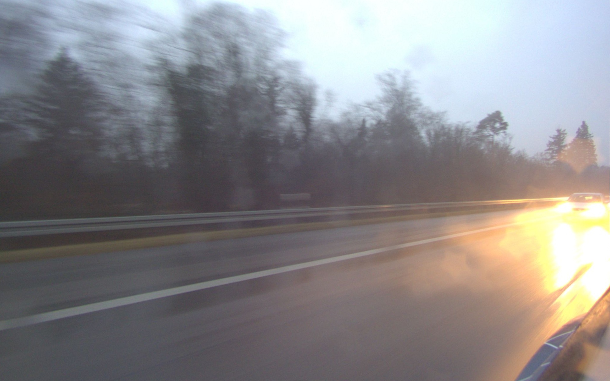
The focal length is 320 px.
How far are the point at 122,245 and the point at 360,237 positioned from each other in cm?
656

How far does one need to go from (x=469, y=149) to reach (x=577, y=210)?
42.8 metres

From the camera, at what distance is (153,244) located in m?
8.18

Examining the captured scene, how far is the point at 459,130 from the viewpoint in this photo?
178 ft

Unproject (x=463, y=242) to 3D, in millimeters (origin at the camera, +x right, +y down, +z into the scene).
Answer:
(4545, 1487, 8838)

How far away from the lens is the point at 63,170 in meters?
11.6

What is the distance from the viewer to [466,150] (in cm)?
5502

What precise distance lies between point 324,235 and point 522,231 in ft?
23.5

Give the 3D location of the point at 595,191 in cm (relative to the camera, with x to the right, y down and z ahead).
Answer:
(1547, 26, 1656)

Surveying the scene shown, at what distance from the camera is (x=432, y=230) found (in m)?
11.3

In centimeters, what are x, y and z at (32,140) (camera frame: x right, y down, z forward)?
(-1179, -195, 1387)

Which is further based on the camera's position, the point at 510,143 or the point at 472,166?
the point at 510,143

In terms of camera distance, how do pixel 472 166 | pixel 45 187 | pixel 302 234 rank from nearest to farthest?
pixel 302 234
pixel 45 187
pixel 472 166

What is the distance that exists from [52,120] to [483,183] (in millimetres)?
48400

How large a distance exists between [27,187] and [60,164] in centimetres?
156

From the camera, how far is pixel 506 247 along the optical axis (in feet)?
25.8

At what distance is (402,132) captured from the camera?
40.3 metres

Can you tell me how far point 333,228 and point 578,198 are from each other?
50.4 feet

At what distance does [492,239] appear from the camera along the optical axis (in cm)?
929

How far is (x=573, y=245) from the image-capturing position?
850 centimetres

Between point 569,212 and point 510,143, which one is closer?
point 569,212

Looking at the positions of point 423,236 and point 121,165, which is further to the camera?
point 121,165

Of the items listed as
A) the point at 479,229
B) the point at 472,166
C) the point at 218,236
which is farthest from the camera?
the point at 472,166
